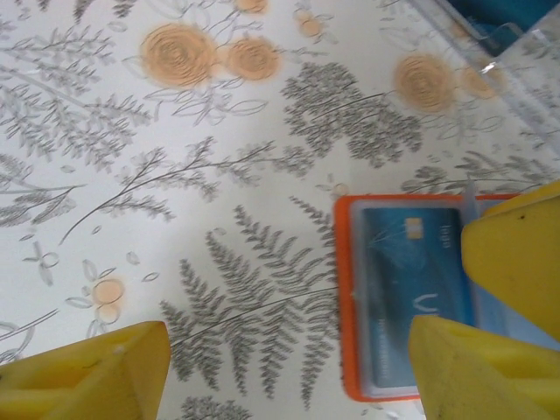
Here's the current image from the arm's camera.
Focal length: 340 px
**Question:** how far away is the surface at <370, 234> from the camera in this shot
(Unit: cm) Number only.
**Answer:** 17.3

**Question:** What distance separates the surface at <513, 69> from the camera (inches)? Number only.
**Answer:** 8.8

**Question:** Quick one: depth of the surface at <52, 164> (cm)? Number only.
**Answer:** 16.5

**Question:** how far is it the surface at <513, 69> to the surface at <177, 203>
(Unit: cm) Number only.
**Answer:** 23.1

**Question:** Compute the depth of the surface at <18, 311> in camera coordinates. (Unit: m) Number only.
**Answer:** 0.150

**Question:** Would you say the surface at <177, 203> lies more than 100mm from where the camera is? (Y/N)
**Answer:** Y

